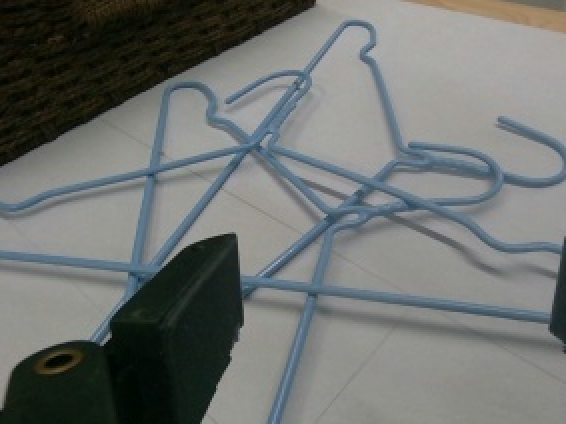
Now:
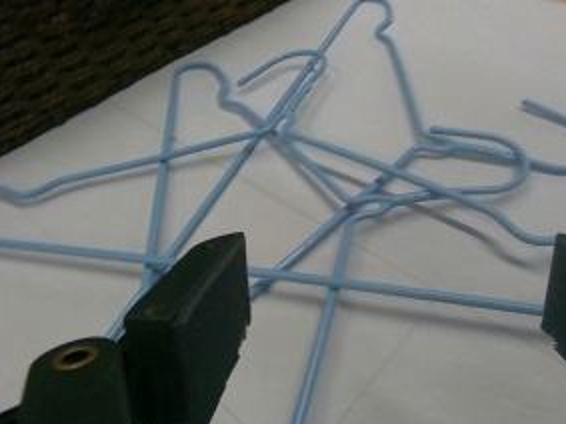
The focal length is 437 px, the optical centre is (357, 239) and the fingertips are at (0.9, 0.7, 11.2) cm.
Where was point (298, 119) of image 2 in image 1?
[282, 135]
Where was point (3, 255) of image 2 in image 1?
out of view
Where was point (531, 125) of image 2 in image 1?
[505, 140]
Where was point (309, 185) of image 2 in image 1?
[291, 197]
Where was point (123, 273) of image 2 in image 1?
[107, 281]
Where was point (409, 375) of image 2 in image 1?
[383, 377]
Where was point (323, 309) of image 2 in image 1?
[301, 314]
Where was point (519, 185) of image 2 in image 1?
[492, 196]
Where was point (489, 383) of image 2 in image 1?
[461, 384]
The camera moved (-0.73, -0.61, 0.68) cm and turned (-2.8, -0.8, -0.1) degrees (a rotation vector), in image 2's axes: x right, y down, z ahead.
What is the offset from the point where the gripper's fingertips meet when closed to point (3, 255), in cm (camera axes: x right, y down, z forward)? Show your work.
Same point in image 1: out of view, so can't triangulate
Estimated depth ≈ 22.6 cm
Right of the camera ≈ -18.6 cm
Down from the camera ≈ 0.8 cm
Offset = (right, down, depth) − fingertips = (-18.6, 0.8, 22.6) − (0.9, 0.7, 11.2) = (-19.5, 0.1, 11.4) cm
Between the fingers? no
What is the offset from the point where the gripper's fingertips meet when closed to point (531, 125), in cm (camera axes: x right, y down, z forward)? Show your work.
Same point in image 1: (505, 140)
Lens distortion: small
Without the rotation = (505, 140) rotated by (2.8, 0.8, 0.1) degrees = (514, 117)
Shift in x = 514 − 531 = -17 px
Pixels from centre = 514 − 357 = 157 px
Depth = (focal length × move right − pixels from centre × move ahead) / shift = (437 × (-0.73) − 157 × 0.68) / (-17) = (-319.01 − 106.76) / (-17) = -425.77 / (-17) = 25.0 cm
Right of the camera = (x − centre x) × depth / focal length = (531 − 357) × 25.0 / 437 = 10.0 cm
Down from the camera = (y − centre y) × depth / focal length = (125 − 239) × 25.0 / 437 = -6.5 cm
Offset = (right, down, depth) − fingertips = (10.0, -6.5, 25.0) − (0.9, 0.7, 11.2) = (9.1, -7.2, 13.8) cm
Between the fingers? no
